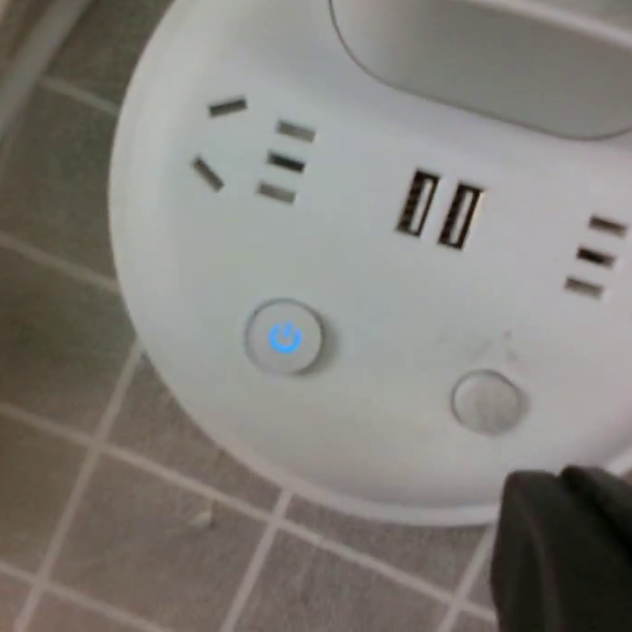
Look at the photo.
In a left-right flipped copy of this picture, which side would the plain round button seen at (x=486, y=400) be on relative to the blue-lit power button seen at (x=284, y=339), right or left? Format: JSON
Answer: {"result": "left"}
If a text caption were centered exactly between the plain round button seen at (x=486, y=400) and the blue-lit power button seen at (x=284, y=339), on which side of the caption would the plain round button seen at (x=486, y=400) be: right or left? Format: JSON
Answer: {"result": "right"}
